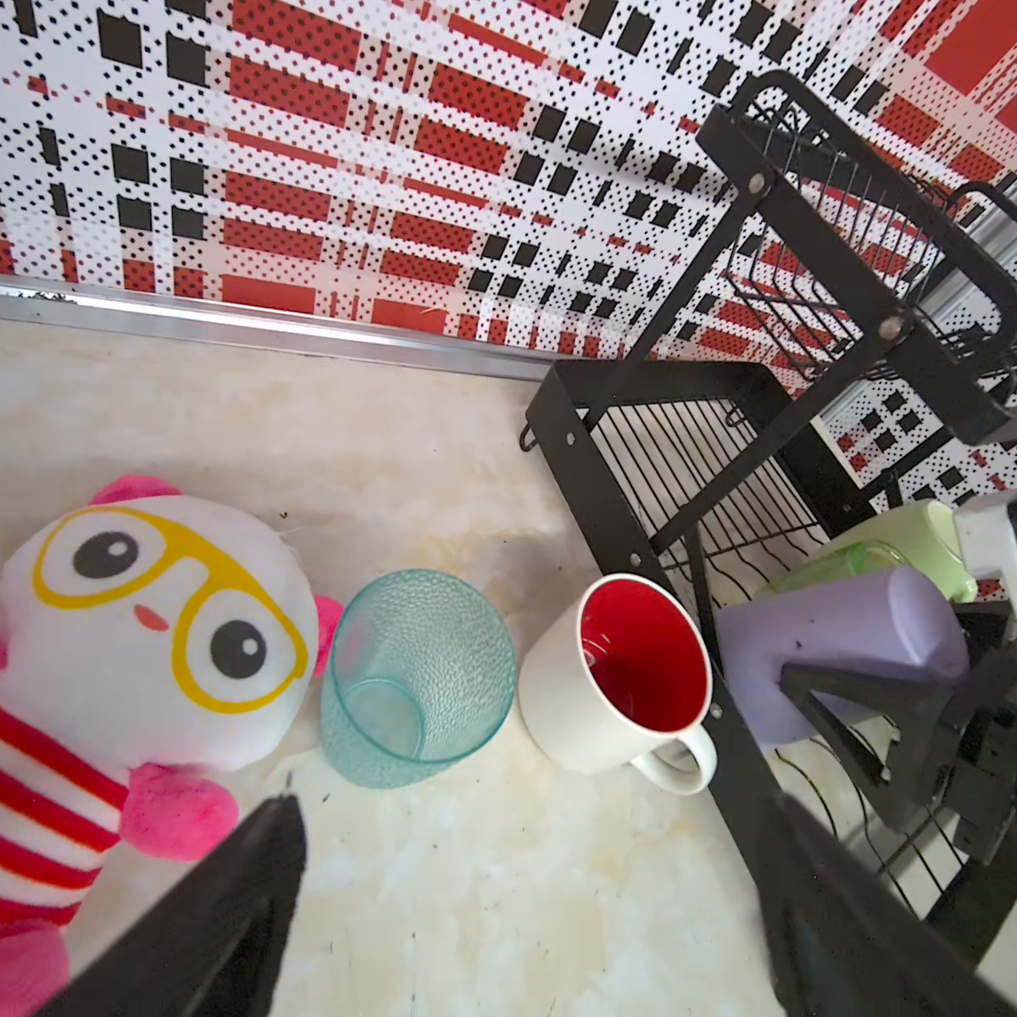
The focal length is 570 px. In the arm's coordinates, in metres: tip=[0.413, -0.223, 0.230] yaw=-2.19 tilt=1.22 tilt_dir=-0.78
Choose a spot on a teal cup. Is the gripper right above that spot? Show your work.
Teal cup: at (423, 658)
Spot straight below the gripper: (319, 949)
Error right in the picture ≈ 0.022 m
Error up in the picture ≈ 0.114 m
Picture right, in the arm's axes = (cos(yaw), sin(yaw)) = (cos(-2.19), sin(-2.19)) = (-0.580, -0.814)
Picture up, in the arm's axes = (-sin(yaw), cos(yaw)) = (0.814, -0.580)
Move = error right × picture right + error up × picture up = 0.022 × (-0.580, -0.814) + 0.114 × (0.814, -0.580) = (0.080, -0.084) m
New position = tip + move = (0.413, -0.223) + (0.080, -0.084) = (0.493, -0.307) m
Length of the move = √(0.080² + (-0.084)²) = 0.116 m
Lined up (within 0.02 m)? 0.116 ≥ 0.02, so no
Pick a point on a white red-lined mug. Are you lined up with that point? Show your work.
White red-lined mug: at (648, 665)
Spot straight below the gripper: (319, 949)
Error right in the picture ≈ 0.160 m
Error up in the picture ≈ 0.135 m
Picture right, in the arm's axes = (cos(yaw), sin(yaw)) = (cos(-2.19), sin(-2.19)) = (-0.580, -0.814)
Picture up, in the arm's axes = (-sin(yaw), cos(yaw)) = (0.814, -0.580)
Move = error right × picture right + error up × picture up = 0.160 × (-0.580, -0.814) + 0.135 × (0.814, -0.580) = (0.017, -0.209) m
New position = tip + move = (0.413, -0.223) + (0.017, -0.209) = (0.430, -0.432) m
Length of the move = √(0.017² + (-0.209)²) = 0.210 m
Lined up (within 0.02 m)? 0.210 ≥ 0.02, so no
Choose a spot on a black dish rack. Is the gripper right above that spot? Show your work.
Black dish rack: at (807, 230)
Spot straight below the gripper: (319, 949)
Error right in the picture ≈ 0.127 m
Error up in the picture ≈ 0.239 m
Picture right, in the arm's axes = (cos(yaw), sin(yaw)) = (cos(-2.19), sin(-2.19)) = (-0.580, -0.814)
Picture up, in the arm's axes = (-sin(yaw), cos(yaw)) = (0.814, -0.580)
Move = error right × picture right + error up × picture up = 0.127 × (-0.580, -0.814) + 0.239 × (0.814, -0.580) = (0.121, -0.242) m
New position = tip + move = (0.413, -0.223) + (0.121, -0.242) = (0.534, -0.465) m
Length of the move = √(0.121² + (-0.242)²) = 0.271 m
Lined up (within 0.02 m)? 0.271 ≥ 0.02, so no
